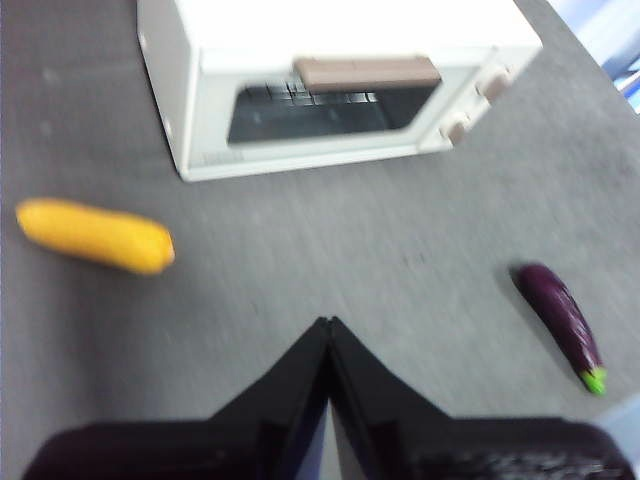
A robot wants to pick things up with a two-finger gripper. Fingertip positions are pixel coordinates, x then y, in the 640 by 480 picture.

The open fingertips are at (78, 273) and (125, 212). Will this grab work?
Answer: Yes

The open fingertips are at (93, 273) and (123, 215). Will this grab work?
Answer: Yes

